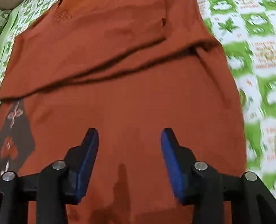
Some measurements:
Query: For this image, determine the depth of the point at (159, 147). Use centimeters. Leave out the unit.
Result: 17.5
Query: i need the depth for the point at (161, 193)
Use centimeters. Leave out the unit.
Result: 15.4
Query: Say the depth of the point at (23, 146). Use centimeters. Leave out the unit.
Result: 24.7
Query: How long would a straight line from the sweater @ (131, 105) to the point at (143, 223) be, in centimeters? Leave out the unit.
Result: 13.1
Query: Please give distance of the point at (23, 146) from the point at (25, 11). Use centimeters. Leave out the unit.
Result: 47.1
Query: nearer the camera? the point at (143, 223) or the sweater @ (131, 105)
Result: point at (143, 223)
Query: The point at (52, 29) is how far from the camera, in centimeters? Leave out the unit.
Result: 29.7
